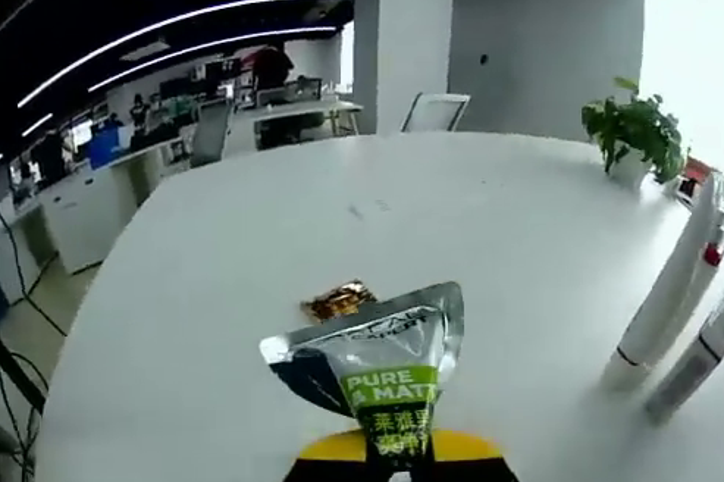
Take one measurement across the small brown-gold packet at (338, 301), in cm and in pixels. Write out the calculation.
Real size ~ 6.4 cm
Edge pixels: (307, 315), (369, 289)
Apparent size = sqrt((369 - 307)**2 + (315 - 289)**2) = 67 px
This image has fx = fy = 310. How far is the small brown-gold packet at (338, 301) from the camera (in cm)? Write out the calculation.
Depth = focal length * real size / apparent size = 310 * 6.4 / 67 = 29.6 cm
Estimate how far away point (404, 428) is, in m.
0.10
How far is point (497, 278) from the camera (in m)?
0.32
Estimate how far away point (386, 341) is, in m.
0.12
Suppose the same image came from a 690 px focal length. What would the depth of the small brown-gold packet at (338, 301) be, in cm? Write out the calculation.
Depth = focal length * real size / apparent size = 690 * 6.4 / 67 = 65.9 cm
